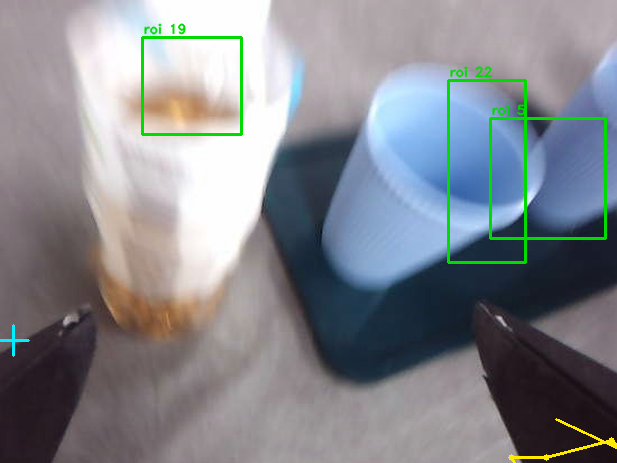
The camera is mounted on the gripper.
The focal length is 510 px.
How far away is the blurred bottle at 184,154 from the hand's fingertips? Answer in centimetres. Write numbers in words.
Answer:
Five centimetres
